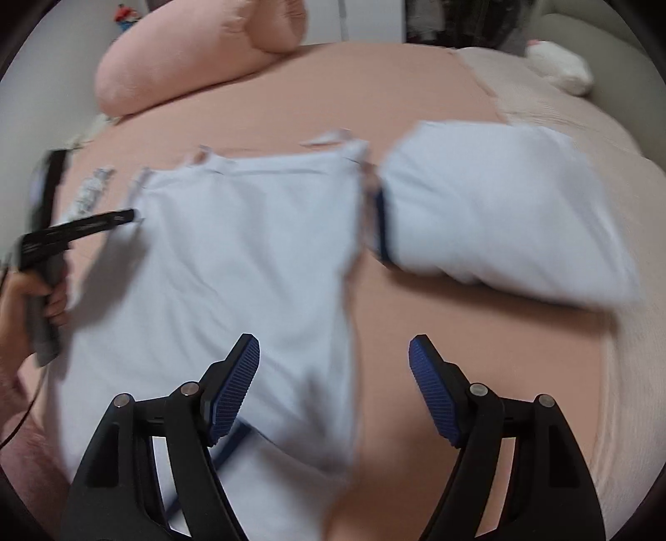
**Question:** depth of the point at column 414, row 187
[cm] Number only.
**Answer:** 18.7

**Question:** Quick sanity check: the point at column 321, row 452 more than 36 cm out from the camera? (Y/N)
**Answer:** N

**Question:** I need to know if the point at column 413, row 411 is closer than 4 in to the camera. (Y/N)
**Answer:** N

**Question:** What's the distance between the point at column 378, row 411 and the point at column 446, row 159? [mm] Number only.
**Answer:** 208

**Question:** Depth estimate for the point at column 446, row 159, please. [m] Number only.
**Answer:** 0.188

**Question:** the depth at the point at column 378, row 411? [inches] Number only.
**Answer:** 6.4

